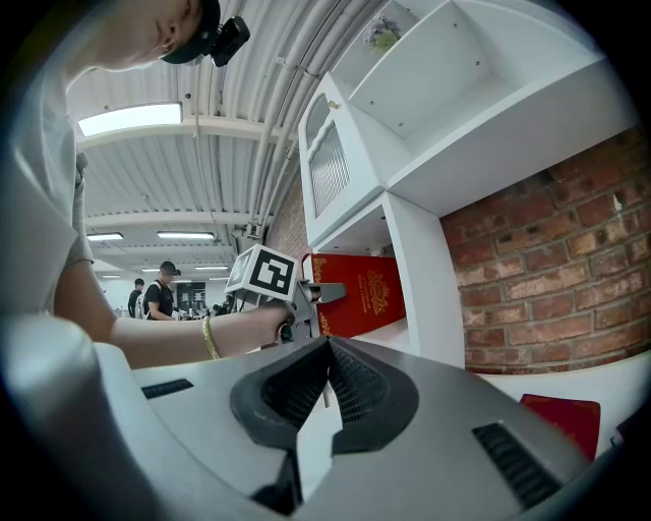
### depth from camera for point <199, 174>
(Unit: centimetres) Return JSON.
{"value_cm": 167.7}

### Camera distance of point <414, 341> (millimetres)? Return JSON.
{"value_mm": 183}

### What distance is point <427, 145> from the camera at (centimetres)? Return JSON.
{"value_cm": 35.0}

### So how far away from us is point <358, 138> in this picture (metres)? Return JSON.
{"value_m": 0.258}

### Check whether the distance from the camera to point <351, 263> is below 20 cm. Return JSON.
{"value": false}

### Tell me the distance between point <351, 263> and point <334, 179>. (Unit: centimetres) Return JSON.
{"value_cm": 21.1}

